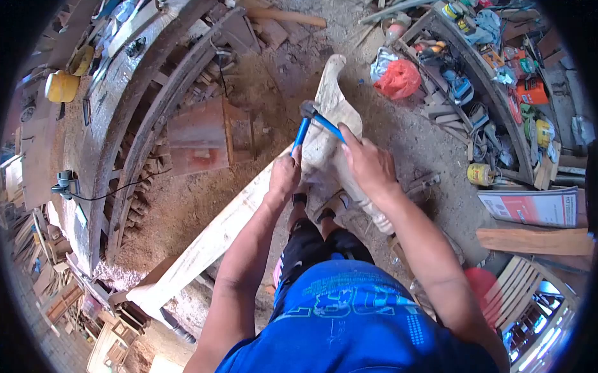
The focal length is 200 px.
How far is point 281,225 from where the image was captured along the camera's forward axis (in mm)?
1321

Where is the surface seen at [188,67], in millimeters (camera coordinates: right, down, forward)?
(-465, -504, 622)

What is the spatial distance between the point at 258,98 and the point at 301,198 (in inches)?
26.01

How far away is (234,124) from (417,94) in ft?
3.888

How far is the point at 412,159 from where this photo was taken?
1126 millimetres

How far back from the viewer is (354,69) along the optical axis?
1001 millimetres

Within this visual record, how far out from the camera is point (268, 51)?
96.9 centimetres

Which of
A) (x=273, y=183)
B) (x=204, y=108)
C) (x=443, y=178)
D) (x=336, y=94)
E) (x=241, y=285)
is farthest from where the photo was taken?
(x=443, y=178)

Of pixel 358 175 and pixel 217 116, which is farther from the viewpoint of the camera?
pixel 217 116

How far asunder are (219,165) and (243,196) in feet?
0.782

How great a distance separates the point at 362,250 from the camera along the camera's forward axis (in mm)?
631

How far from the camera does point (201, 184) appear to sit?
4.079 ft

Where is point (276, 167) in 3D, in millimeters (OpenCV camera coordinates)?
(-53, -44, 459)

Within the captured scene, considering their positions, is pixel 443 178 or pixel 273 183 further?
pixel 443 178

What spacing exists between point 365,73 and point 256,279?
118.6 cm

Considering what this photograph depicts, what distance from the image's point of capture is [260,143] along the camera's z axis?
1.154 m

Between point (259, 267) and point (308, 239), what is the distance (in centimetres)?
30.9

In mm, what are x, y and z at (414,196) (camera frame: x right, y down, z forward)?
(788, 62, 1183)

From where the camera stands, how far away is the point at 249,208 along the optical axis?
585 mm

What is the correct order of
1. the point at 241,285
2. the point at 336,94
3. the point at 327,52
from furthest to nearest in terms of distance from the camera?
the point at 327,52, the point at 336,94, the point at 241,285

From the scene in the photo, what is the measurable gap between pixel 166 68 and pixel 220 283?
3.835ft

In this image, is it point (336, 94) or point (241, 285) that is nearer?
point (241, 285)

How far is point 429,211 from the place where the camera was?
1.198 m
